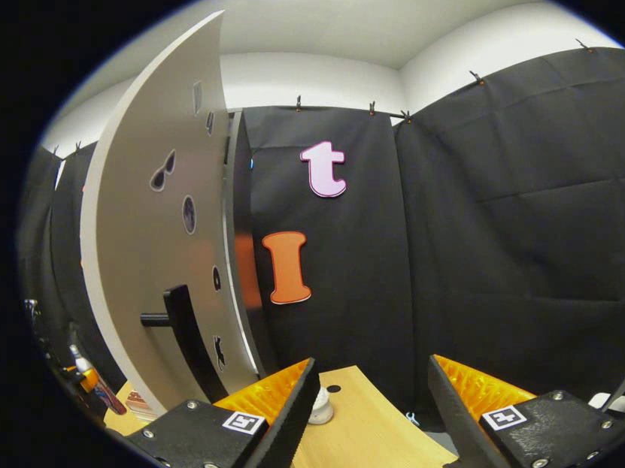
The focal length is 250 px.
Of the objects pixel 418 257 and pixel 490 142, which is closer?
pixel 490 142

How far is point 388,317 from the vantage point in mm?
299

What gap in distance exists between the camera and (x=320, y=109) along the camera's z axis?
28.7cm

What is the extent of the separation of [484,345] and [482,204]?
0.188m

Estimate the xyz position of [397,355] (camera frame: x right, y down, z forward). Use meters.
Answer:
(0.119, 0.208, 0.301)

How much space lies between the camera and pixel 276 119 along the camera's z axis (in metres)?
0.274

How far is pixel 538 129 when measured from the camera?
0.128m

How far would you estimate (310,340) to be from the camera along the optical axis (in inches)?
10.85

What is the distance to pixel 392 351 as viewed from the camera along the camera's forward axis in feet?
0.980

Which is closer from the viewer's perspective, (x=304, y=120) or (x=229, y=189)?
(x=229, y=189)

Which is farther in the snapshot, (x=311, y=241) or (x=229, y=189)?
(x=311, y=241)

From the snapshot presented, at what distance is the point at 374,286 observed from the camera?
0.298 meters

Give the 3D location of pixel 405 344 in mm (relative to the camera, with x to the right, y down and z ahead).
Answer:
(133, 189, 306)

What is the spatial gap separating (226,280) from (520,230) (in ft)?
0.805

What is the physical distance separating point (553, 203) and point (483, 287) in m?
0.130

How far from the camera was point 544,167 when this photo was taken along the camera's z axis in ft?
0.430

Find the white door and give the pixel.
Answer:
[156,237]

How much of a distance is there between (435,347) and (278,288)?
233 millimetres
